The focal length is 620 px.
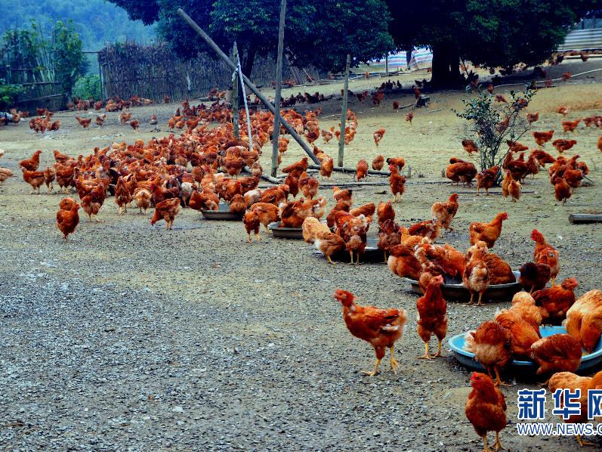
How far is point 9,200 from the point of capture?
43.9ft

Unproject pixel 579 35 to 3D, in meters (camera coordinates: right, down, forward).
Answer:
(18.24, -12.43, 40.48)

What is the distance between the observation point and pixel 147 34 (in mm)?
58231

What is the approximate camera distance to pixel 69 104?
33757 millimetres

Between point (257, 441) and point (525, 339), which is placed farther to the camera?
point (525, 339)

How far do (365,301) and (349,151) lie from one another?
12.6 meters

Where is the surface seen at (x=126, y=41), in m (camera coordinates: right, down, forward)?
(-9.82, -10.36, 34.90)

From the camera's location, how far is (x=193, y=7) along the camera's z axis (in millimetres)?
27671

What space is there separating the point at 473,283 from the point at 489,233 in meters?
1.75

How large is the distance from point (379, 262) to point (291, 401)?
167 inches

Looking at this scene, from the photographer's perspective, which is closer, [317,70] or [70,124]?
[70,124]

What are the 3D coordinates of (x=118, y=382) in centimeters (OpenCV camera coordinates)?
(-150, 128, 507)

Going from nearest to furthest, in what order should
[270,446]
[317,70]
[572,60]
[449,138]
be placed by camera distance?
[270,446] < [449,138] < [572,60] < [317,70]

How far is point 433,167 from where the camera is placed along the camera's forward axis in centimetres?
1572

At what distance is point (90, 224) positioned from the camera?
1136cm

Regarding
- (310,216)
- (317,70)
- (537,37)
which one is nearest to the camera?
(310,216)

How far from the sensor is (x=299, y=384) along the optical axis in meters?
5.05

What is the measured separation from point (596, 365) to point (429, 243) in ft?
9.09

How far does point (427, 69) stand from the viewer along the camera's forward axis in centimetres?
4094

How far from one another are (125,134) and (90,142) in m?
2.72

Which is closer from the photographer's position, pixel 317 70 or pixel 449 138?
pixel 449 138

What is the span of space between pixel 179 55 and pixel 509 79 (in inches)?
630

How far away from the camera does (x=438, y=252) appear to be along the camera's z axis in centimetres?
713
